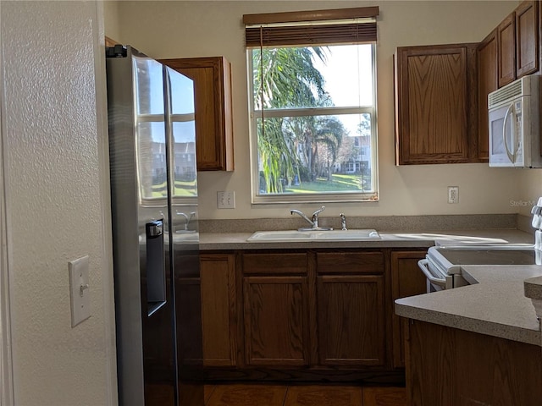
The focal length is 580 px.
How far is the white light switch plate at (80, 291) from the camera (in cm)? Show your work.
Edges: (78, 258), (80, 323)
Actual size ≈ 11.8 cm
Apparent size = √((80 - 78)² + (323 - 258)²) = 65 px
Distance from the camera = focal length · actual size / apparent size = 580 · 11.8 / 65 = 105.3 cm
